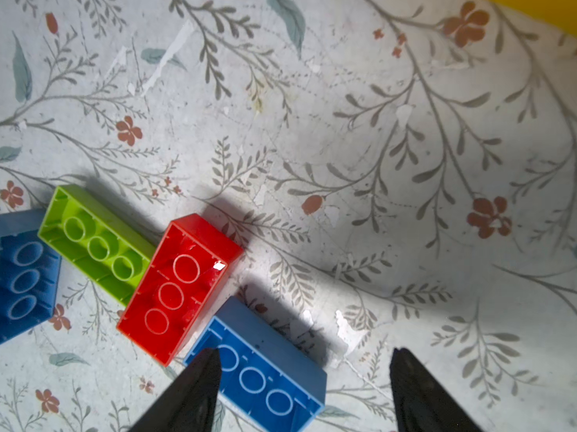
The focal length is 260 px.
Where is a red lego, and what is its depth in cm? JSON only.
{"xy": [187, 273], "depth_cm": 12.3}
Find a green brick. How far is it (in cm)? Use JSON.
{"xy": [83, 230], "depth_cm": 13.7}
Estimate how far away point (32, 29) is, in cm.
13.6
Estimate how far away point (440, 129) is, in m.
0.115
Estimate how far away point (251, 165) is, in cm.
13.1
